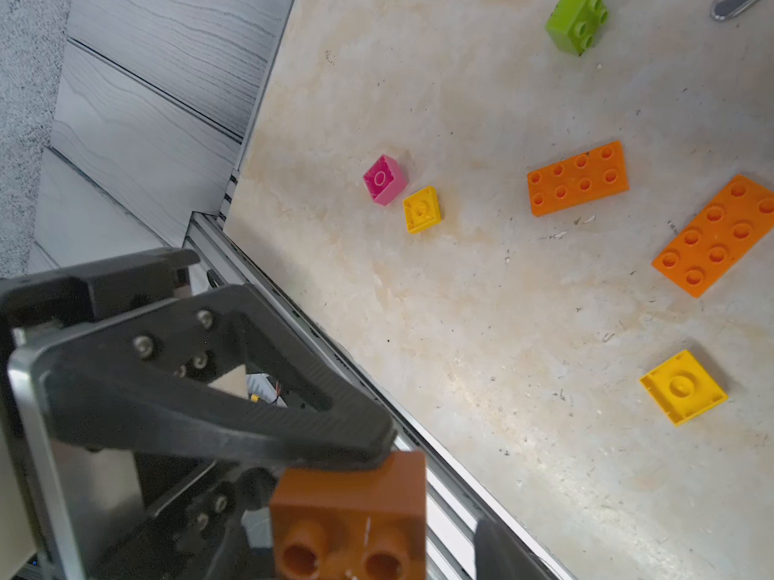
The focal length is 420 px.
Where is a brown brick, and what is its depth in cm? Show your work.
Pixel: (348, 551)
Opposite edges: (273, 550), (426, 548)
Apparent span = sqrt((426 - 273)^2 + (550 - 548)^2) = 153 px
Physical span ≈ 2.9 cm
Distance from the camera = focal length * physical span / apparent span = 420 * 2.9 / 153 = 8.0 cm
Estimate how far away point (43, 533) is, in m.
0.119
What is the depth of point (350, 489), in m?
0.086
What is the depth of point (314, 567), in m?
0.084
